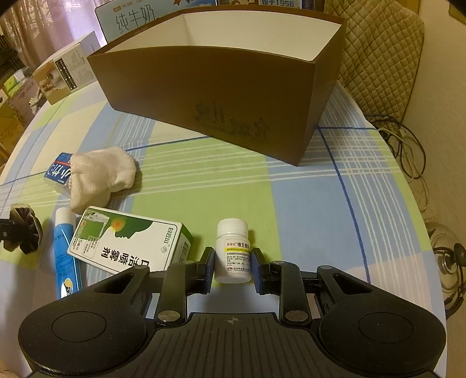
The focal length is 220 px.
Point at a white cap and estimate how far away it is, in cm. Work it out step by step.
Location: (232, 226)
Edge pixels: (217, 227), (248, 228)
Apparent size = sqrt((248 - 217)^2 + (228 - 227)^2) = 31 px
Real size: about 2.1 cm
Distance = focal length * real size / apparent size = 220 * 2.1 / 31 = 14.9 cm
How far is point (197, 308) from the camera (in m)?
0.159
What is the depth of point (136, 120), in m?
0.301
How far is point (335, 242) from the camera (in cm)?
17.5
